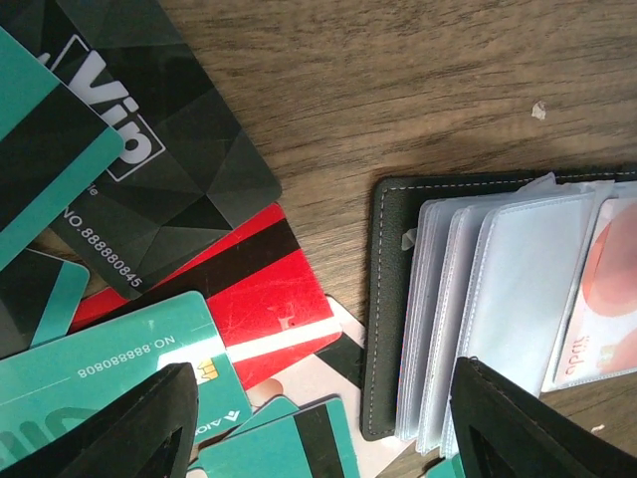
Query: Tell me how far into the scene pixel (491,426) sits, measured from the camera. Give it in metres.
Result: Estimated at 0.074 m.
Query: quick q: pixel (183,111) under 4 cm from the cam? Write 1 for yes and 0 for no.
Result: 0
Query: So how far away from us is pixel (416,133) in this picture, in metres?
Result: About 0.120 m from the camera.
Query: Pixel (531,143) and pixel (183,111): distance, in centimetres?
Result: About 11.3 cm apart.
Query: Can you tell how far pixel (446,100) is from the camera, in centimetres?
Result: 11.9 cm from the camera.
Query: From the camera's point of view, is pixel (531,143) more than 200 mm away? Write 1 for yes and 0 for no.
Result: 0
